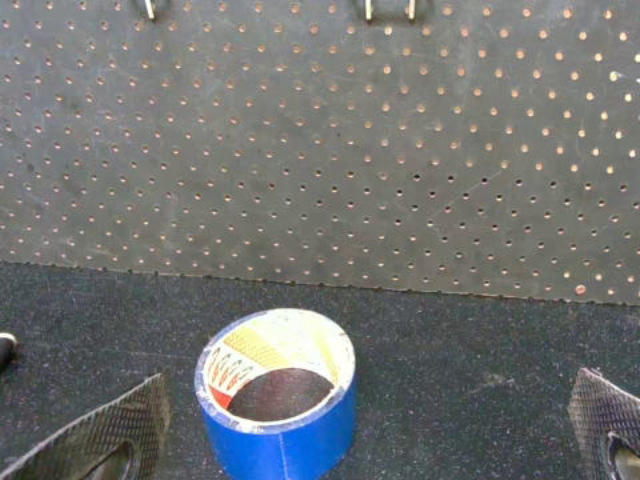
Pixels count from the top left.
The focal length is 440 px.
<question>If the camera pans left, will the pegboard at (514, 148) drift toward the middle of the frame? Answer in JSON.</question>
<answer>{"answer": "no"}</answer>
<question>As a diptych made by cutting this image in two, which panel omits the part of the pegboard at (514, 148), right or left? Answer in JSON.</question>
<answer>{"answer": "left"}</answer>
